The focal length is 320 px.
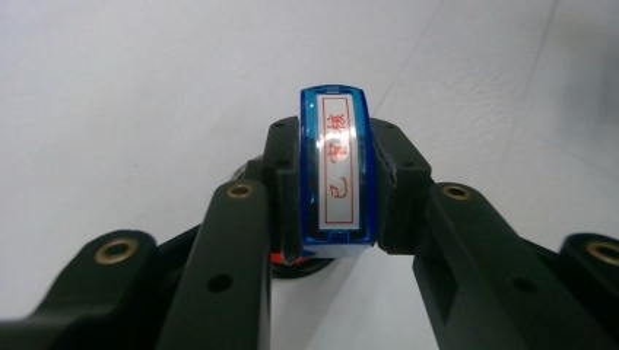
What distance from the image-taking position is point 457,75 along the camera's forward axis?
0.793 ft

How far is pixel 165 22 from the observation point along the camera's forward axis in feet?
0.73

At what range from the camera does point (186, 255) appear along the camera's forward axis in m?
0.07

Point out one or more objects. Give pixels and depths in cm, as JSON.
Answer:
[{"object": "blue stamp", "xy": [335, 171], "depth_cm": 9.5}]

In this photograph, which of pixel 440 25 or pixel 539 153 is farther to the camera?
pixel 440 25

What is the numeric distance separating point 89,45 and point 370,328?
241 mm

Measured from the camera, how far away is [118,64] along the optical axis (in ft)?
0.66

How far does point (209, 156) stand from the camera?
184mm

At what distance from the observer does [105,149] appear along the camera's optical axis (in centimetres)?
17.7

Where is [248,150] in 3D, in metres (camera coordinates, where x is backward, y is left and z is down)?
(-0.189, 0.036, -0.015)

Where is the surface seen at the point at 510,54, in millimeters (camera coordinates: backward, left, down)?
(-261, -167, -100)

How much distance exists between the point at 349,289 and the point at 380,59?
16.7 centimetres

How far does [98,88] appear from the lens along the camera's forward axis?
19.3 cm

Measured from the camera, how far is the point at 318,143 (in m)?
0.10

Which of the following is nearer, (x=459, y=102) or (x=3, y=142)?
(x=3, y=142)

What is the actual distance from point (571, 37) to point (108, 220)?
0.39m

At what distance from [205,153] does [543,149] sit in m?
0.23

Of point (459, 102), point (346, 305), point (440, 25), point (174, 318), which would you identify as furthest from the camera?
point (440, 25)
